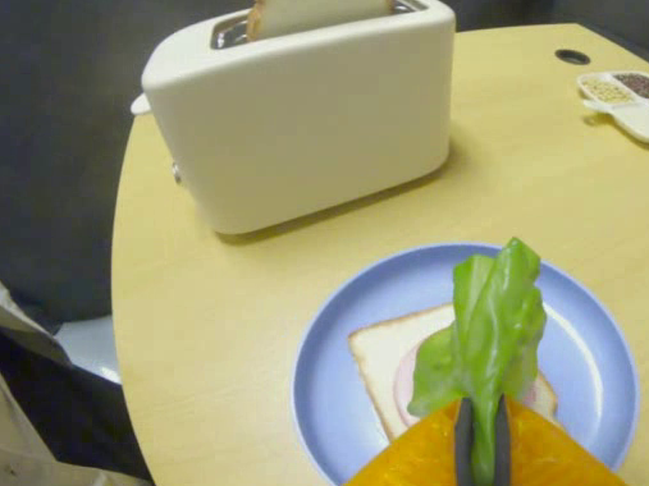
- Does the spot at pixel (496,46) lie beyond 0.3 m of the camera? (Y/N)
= Y
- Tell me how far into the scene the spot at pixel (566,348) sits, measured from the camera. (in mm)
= 223
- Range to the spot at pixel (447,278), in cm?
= 27.6
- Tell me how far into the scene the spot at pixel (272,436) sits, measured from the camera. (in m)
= 0.245
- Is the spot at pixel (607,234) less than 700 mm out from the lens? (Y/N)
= Y
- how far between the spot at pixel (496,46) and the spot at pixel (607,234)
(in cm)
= 42.7
